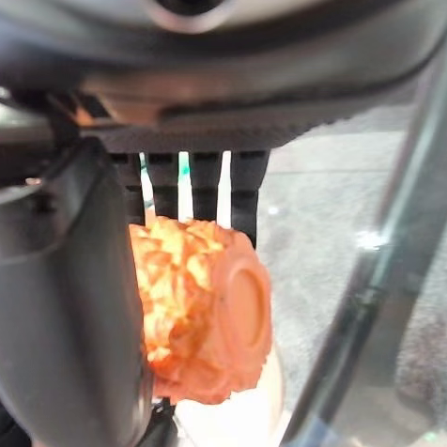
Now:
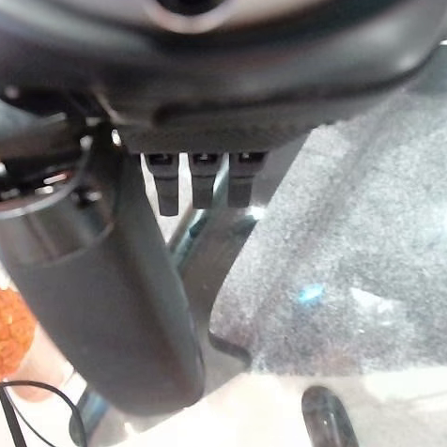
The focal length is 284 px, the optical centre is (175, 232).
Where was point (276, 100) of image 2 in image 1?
on the gripper
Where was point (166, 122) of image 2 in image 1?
on the gripper
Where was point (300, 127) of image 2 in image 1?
on the gripper
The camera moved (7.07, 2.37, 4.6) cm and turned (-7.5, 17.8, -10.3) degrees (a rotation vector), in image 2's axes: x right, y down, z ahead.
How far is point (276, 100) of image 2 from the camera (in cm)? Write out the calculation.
Match in image 1: it moves with the camera, so can't triangulate
Depth ≈ 5.1 cm
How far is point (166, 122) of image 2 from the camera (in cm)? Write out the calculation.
Match in image 1: it moves with the camera, so can't triangulate
Depth ≈ 5.7 cm
